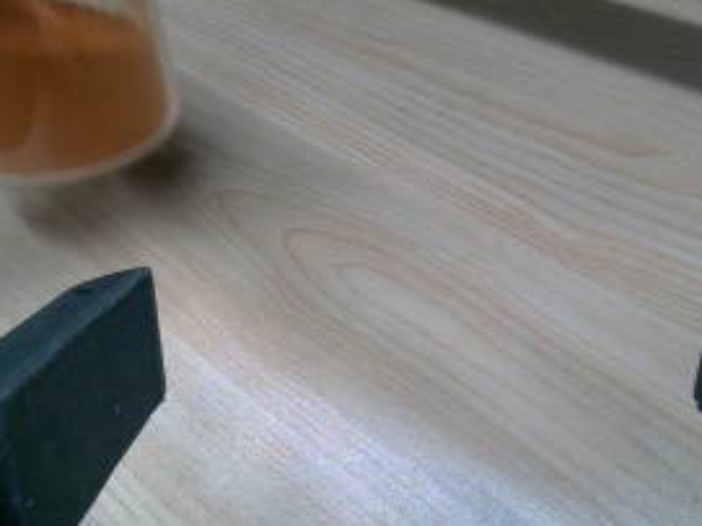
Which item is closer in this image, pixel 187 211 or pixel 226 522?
pixel 226 522

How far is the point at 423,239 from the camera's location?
4.63 inches

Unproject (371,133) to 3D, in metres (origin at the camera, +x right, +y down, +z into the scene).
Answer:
(0.005, -0.033, 0.144)

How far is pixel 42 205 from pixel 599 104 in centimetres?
14.5

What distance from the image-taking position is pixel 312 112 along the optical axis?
0.149 meters

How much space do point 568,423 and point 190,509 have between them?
5.8cm

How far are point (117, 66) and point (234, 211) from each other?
0.118 feet

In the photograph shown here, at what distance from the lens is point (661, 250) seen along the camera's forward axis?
0.118 m

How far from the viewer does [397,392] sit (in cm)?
9.2

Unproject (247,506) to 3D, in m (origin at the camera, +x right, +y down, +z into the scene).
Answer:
(-0.014, 0.033, 0.079)

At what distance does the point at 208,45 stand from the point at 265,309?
10.7 centimetres

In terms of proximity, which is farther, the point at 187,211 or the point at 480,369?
the point at 187,211

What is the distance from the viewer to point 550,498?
0.266 ft

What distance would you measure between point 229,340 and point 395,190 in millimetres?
53

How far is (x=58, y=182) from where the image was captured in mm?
122

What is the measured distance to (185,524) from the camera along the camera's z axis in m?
0.077

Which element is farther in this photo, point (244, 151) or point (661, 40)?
point (661, 40)

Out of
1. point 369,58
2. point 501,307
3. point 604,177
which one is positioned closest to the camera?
point 501,307

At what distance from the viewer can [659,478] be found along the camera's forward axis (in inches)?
3.30

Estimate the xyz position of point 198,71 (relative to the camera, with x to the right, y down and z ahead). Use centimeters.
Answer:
(-4.4, -5.5, 16.2)

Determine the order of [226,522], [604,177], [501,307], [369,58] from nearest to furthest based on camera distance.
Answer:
1. [226,522]
2. [501,307]
3. [604,177]
4. [369,58]

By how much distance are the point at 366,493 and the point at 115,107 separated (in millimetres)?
89

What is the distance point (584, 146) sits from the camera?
0.144 meters
